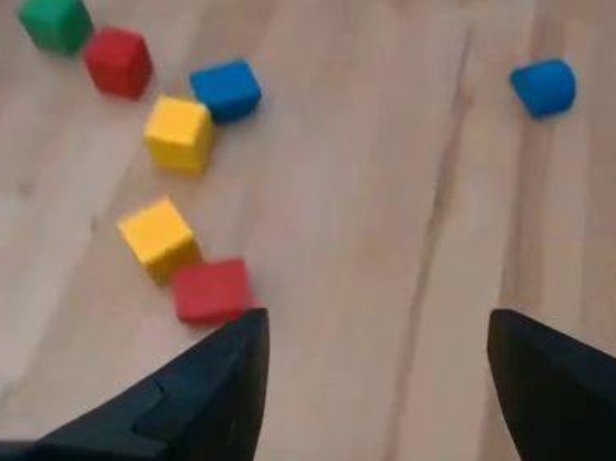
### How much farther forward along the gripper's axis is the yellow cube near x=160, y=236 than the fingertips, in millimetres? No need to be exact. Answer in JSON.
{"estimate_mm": 166}

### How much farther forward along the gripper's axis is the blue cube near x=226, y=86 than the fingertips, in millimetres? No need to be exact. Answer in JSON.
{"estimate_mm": 251}

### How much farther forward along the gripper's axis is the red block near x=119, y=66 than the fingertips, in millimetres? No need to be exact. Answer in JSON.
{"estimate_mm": 245}

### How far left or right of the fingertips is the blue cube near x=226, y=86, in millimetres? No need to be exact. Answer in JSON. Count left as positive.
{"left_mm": 74}

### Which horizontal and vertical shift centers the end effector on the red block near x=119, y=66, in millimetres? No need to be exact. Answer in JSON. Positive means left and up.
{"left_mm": 137, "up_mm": 48}

